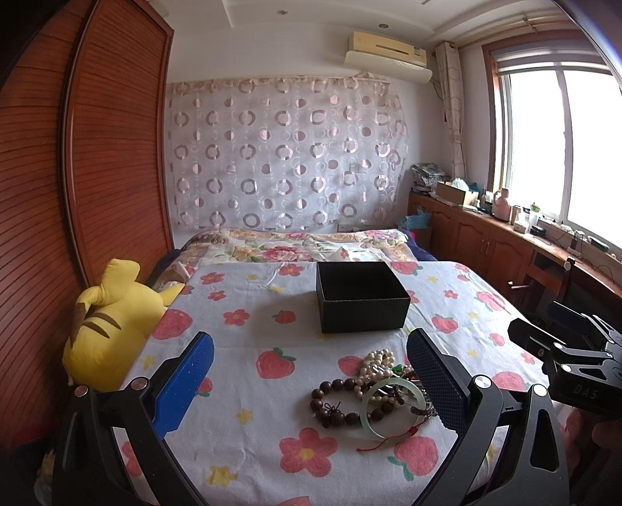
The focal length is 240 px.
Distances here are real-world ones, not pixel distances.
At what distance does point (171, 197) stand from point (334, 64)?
2.004 m

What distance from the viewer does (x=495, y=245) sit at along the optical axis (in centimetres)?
122.8

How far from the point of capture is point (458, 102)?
1.545 meters

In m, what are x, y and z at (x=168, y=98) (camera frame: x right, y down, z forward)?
(-1.332, -1.555, 1.527)

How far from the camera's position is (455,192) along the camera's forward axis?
162.1 cm

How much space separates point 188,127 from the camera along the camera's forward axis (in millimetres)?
1709

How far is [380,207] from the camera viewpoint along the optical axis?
226.4 cm

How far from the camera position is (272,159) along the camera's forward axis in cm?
197.5

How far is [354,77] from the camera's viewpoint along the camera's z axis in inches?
67.14

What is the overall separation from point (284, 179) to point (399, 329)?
1.971 metres

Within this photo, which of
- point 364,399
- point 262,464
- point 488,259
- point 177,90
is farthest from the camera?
point 177,90

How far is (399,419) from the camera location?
20.4 centimetres

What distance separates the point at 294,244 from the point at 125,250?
36.43 inches

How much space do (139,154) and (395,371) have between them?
124.4cm

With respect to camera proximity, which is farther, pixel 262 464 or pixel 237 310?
pixel 237 310

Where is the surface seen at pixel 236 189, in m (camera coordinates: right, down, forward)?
(-0.680, -0.685, 2.037)

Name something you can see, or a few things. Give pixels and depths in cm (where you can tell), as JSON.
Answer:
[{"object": "yellow plush toy", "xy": [113, 323], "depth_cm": 43.8}, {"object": "folded floral quilt", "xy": [296, 245], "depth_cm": 140.9}, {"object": "wooden wardrobe", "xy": [78, 194]}]
